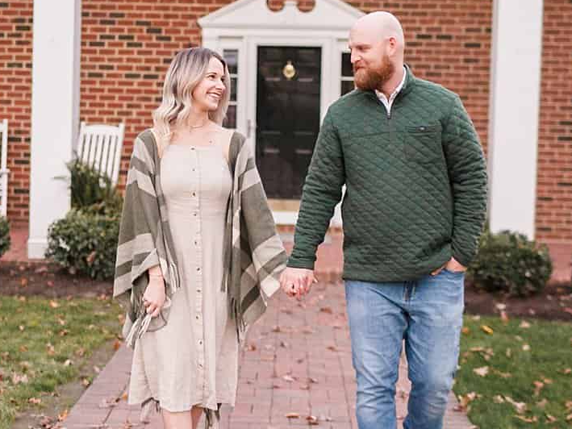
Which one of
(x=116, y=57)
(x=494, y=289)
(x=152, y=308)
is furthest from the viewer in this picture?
(x=116, y=57)

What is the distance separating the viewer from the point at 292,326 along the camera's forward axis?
8120 mm

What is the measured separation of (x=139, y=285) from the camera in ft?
13.5

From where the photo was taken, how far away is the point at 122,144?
12410 millimetres

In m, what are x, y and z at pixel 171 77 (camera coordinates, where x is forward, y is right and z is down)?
(4.03, -0.42, -0.50)

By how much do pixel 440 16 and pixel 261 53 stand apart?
6.69ft

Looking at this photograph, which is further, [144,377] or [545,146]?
[545,146]

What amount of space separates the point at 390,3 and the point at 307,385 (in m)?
6.98

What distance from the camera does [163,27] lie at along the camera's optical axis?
40.9ft

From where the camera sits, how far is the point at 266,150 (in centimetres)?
1265

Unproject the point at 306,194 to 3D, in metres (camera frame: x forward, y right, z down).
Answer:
(4.20, 0.08, -0.08)

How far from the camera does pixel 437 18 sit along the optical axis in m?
12.4

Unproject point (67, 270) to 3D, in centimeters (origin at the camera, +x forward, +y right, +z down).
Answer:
(938, -186, 48)

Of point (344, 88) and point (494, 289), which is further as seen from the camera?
point (344, 88)

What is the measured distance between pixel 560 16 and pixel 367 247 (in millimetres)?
9058

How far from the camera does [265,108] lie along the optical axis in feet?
41.3

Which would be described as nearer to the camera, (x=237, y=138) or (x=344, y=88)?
(x=237, y=138)

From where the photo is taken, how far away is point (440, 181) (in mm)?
4117

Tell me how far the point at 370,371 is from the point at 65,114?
20.7ft

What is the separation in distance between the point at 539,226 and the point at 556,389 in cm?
645

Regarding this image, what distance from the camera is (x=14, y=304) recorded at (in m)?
8.22

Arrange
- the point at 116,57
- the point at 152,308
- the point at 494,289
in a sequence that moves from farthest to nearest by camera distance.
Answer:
1. the point at 116,57
2. the point at 494,289
3. the point at 152,308

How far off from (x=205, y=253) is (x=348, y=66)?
864 cm
